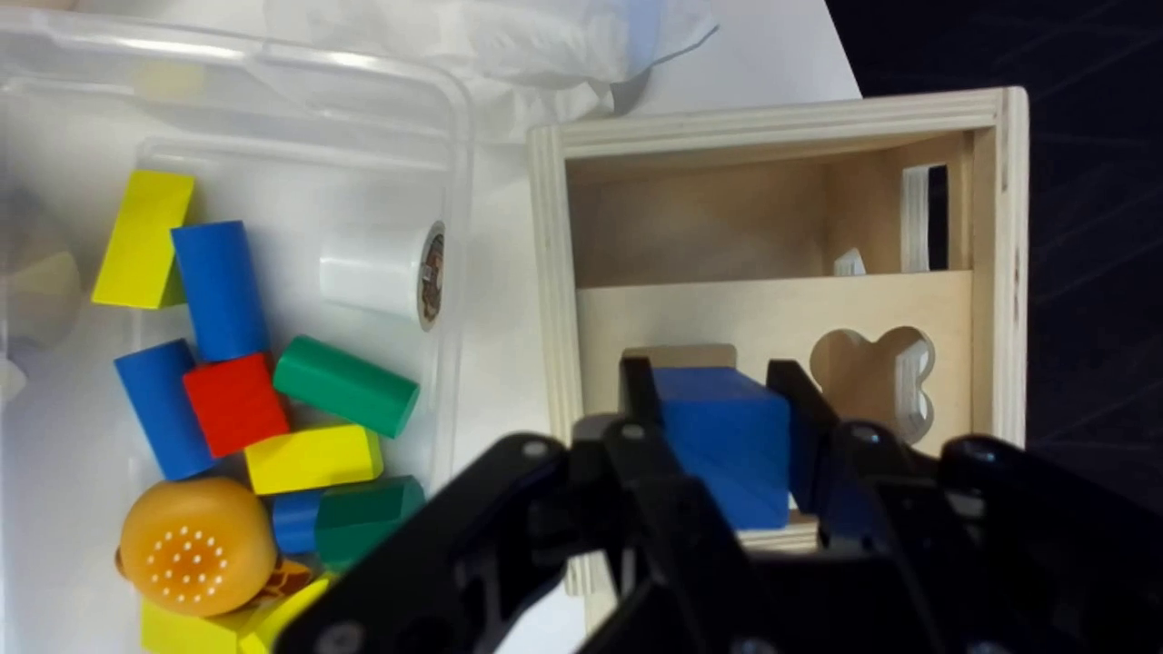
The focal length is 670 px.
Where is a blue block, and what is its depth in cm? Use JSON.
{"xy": [212, 248], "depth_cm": 29.4}
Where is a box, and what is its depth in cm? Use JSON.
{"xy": [732, 223], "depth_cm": 32.5}
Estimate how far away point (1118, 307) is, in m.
1.19
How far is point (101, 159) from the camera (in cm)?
31.6
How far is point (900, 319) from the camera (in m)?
0.21
